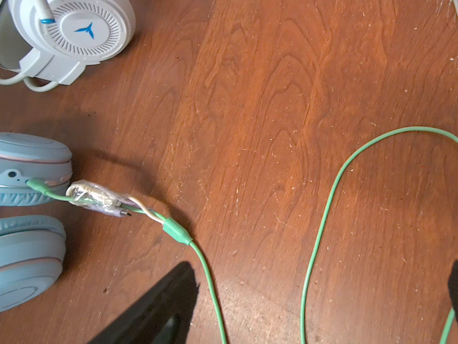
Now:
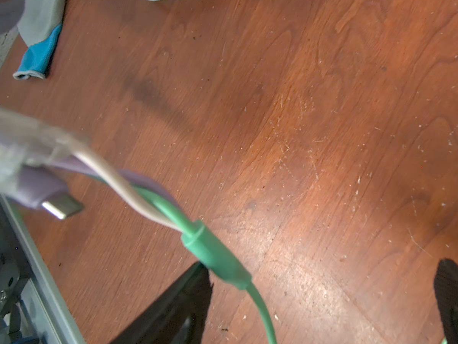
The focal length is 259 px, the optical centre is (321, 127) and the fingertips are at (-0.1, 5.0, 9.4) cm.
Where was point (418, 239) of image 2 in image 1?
[282, 218]
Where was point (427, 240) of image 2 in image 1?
[287, 216]
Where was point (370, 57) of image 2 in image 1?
[232, 100]
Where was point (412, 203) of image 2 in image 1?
[274, 194]
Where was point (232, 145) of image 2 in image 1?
[135, 196]
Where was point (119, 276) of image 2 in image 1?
out of view
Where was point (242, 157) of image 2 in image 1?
[145, 203]
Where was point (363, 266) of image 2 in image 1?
[249, 253]
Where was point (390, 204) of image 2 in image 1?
[261, 200]
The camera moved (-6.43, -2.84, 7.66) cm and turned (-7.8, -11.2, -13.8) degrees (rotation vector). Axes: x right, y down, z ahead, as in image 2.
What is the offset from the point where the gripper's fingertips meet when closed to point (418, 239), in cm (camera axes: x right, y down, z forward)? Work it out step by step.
Match in image 1: (282, 218)
Lens distortion: small
Without the rotation = (282, 218) rotated by (7.8, 11.2, 13.8) degrees = (318, 174)
Parallax in x = 318 - 418 = -100 px
Pixels from centre = 318 - 321 = -3 px
Depth = (focal length × move right - pixels from centre × move ahead) / parallax = (259 × (-6.43) - (-3) × 7.66) / (-100) = (-1665.37 - (-22.98)) / (-100) = -1642.39 / (-100) = 16.4 cm
Right of the camera ≈ 6.2 cm
Down from the camera ≈ 6.7 cm
Offset = (right, down, depth) - fingertips = (6.2, 6.7, 16.4) - (-0.1, 5.0, 9.4) = (6.3, 1.7, 7.0) cm
Between the fingers? no
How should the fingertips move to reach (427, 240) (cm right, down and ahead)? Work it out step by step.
Match in image 1: (287, 216)
Lens distortion: small
Without the rotation = (287, 216) rotated by (7.8, 11.2, 13.8) degrees = (323, 173)
Parallax in x = 323 - 427 = -104 px
Pixels from centre = 323 - 321 = 2 px
Depth = (focal length × move right - pixels from centre × move ahead) / parallax = (259 × (-6.43) - 2 × 7.66) / (-104) = (-1665.37 - 15.32) / (-104) = -1680.69 / (-104) = 16.2 cm
Right of the camera ≈ 6.6 cm
Down from the camera ≈ 6.6 cm
Offset = (right, down, depth) - fingertips = (6.6, 6.6, 16.2) - (-0.1, 5.0, 9.4) = (6.7, 1.6, 6.8) cm
Between the fingers? no
